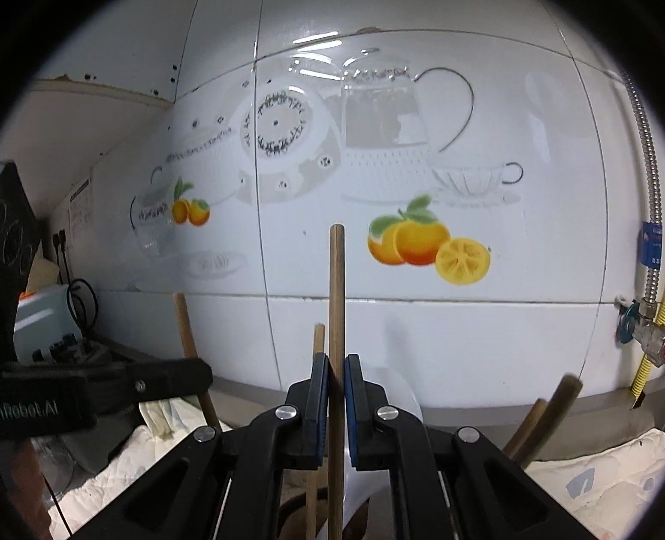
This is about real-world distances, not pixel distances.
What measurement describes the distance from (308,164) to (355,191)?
4.8cm

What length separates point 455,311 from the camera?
19.8 cm

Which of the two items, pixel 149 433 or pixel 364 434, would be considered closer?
pixel 364 434

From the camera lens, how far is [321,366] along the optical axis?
104 millimetres

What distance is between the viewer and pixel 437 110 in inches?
6.71

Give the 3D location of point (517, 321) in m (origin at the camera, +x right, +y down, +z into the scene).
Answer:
(0.159, 0.041, 0.181)

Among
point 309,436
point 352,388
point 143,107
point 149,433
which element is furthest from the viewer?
point 149,433

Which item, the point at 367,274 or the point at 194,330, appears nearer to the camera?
the point at 367,274

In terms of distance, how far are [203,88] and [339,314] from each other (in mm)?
298

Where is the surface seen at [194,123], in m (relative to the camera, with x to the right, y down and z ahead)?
(-0.156, -0.170, 0.235)

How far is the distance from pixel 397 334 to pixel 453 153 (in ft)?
0.516

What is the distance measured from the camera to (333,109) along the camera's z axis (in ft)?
0.638

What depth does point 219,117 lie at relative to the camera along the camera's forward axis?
0.739 feet

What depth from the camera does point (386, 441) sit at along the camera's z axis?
0.217 ft

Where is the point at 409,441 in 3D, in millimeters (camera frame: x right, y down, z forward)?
(22, 48, 60)

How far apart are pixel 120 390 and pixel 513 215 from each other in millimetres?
262

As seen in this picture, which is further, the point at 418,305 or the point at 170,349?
the point at 170,349

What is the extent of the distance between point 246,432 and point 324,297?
168 millimetres

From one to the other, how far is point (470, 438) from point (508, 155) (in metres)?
0.201

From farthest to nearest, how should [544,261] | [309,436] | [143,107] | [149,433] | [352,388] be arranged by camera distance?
[149,433]
[143,107]
[544,261]
[352,388]
[309,436]

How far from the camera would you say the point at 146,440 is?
26.4cm

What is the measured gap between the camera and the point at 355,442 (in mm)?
66

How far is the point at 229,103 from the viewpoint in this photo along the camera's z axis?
0.219 meters
